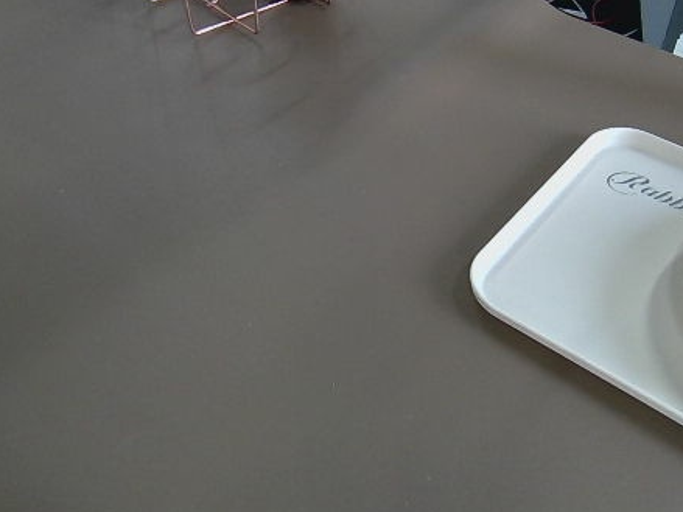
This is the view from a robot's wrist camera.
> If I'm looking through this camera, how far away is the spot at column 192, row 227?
roughly 0.515 m
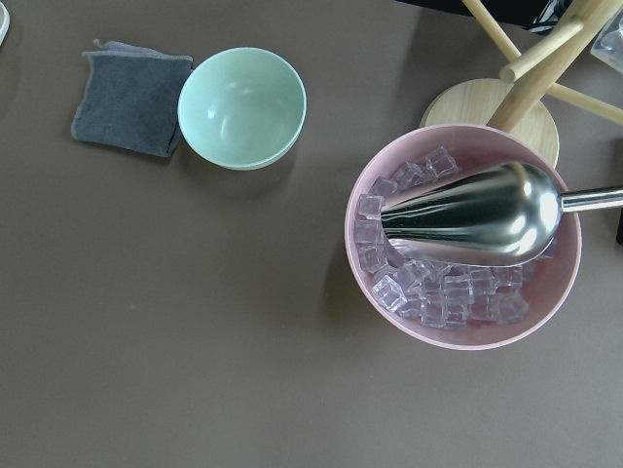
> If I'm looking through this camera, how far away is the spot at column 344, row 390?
roughly 0.456 m
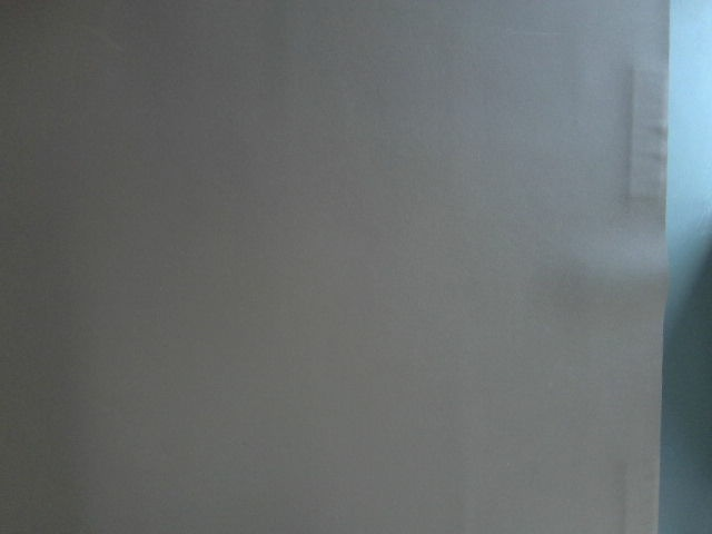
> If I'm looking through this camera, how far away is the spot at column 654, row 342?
roughly 0.405 m
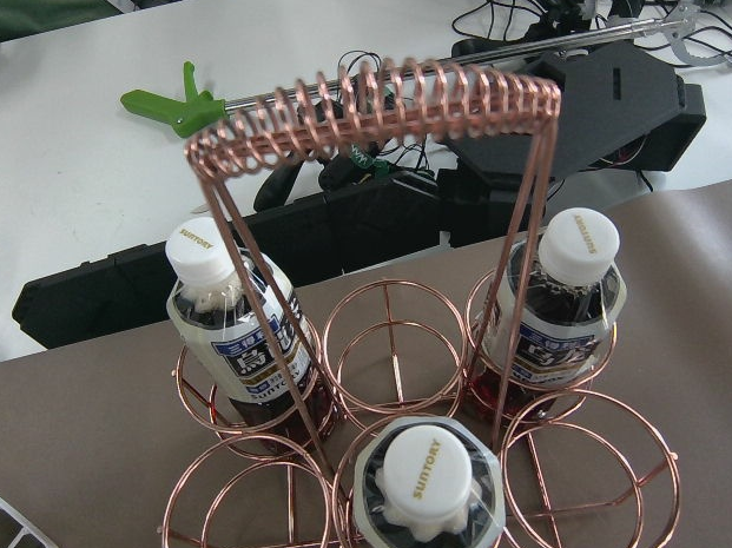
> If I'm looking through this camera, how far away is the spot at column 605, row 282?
roughly 0.251 m
